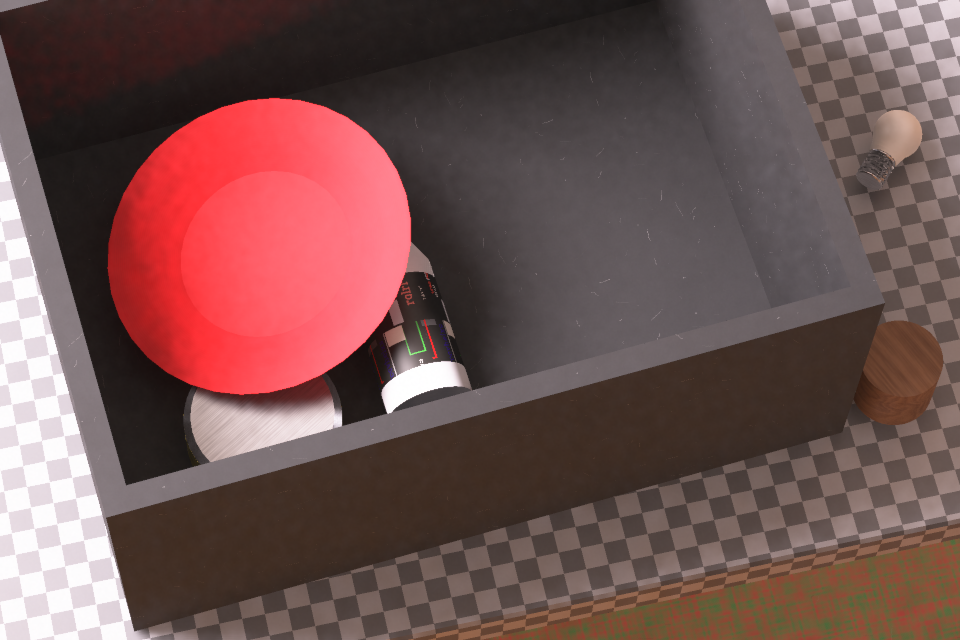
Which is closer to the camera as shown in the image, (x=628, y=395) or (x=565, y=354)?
(x=628, y=395)

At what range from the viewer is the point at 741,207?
1746 mm

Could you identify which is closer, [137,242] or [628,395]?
[628,395]

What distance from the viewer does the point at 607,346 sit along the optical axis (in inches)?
68.05

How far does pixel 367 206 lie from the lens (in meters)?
1.69

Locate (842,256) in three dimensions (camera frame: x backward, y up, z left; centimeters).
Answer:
(-156.9, 3.2, -18.2)

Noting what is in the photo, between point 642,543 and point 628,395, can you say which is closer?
point 628,395

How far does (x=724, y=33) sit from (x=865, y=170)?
0.14 metres

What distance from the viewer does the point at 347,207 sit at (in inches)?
66.84

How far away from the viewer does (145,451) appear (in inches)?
66.81

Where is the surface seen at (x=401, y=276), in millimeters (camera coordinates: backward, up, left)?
(-1664, 23, 42)

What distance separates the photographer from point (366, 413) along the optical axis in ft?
5.61

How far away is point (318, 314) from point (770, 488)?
0.26 meters

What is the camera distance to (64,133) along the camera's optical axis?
1751 mm

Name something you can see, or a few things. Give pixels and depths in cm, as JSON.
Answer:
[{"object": "plate", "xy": [259, 246], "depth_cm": 170.3}]

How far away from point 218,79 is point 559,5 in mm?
202

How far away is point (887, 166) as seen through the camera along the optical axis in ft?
5.78

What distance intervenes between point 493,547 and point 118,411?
0.22 m
